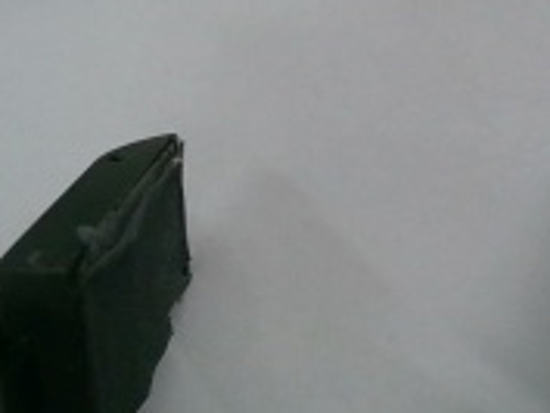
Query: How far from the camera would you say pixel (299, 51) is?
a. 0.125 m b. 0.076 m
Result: a
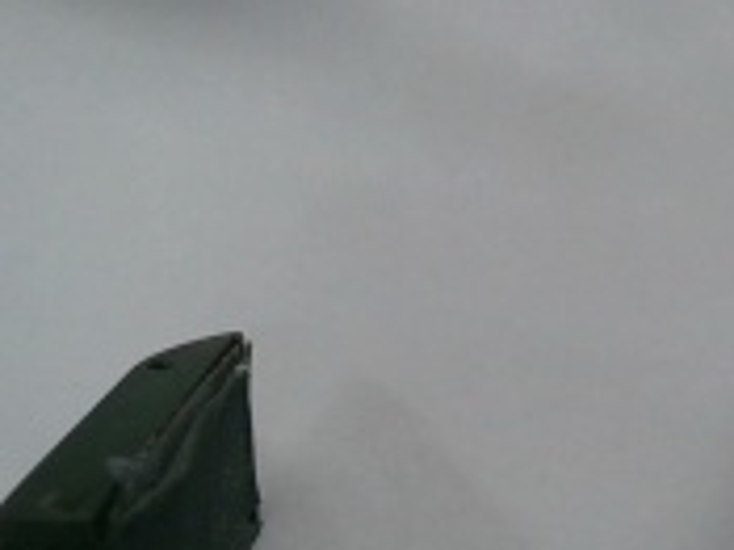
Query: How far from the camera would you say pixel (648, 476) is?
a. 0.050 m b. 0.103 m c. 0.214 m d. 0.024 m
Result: b
